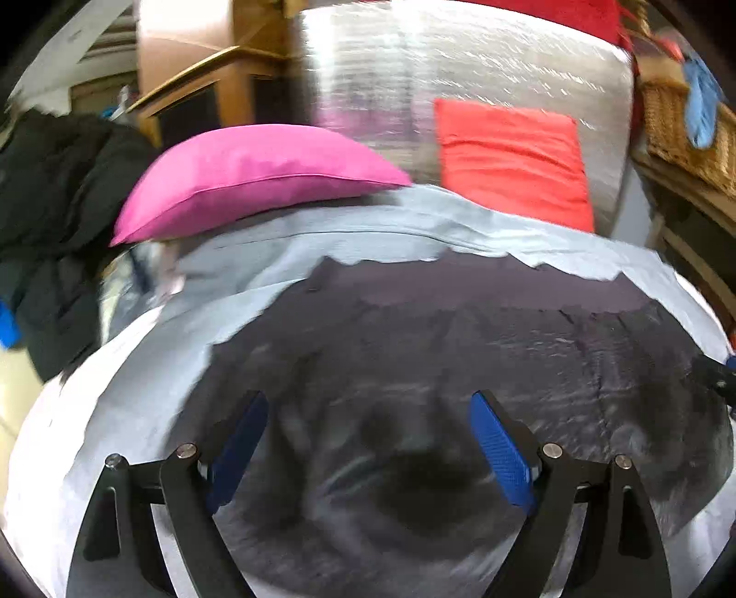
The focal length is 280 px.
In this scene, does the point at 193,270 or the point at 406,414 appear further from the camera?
the point at 193,270

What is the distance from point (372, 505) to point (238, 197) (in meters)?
0.32

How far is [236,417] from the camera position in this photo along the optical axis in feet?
0.27

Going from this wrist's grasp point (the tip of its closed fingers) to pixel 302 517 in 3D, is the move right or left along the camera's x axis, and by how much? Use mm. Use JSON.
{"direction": "left", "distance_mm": 37}

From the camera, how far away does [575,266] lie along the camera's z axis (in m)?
0.34

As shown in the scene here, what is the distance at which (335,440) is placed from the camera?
6.62 inches

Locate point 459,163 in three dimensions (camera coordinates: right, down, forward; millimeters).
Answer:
(199, -340, 542)

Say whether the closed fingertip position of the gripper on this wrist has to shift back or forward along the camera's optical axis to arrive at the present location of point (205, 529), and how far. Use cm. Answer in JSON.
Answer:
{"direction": "back", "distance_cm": 9.1}

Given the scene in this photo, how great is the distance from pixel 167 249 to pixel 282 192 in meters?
0.23

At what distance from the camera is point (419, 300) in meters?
0.27

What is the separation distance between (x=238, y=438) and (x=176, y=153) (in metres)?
0.33

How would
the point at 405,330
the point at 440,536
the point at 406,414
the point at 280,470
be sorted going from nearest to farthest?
the point at 440,536 → the point at 280,470 → the point at 406,414 → the point at 405,330

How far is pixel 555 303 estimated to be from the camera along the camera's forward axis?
245 millimetres

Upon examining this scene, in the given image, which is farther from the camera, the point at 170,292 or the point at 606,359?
the point at 170,292

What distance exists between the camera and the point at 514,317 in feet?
0.78

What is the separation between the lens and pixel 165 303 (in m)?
0.36

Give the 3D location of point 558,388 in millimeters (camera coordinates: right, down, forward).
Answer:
(142, 54, 175)

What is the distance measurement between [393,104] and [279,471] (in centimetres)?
80.6

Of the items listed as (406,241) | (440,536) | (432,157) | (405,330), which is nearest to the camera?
(440,536)

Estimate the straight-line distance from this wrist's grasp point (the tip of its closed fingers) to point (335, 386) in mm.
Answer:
77

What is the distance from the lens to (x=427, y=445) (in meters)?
0.16

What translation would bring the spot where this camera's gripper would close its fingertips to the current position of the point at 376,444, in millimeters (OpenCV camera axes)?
(5, 44, 32)

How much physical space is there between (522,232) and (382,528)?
0.46 m

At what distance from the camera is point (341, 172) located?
0.984 ft

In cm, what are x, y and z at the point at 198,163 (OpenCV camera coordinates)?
(-18.9, -16.8, 23.7)

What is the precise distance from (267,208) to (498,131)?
0.55 meters

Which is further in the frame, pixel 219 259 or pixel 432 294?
pixel 219 259
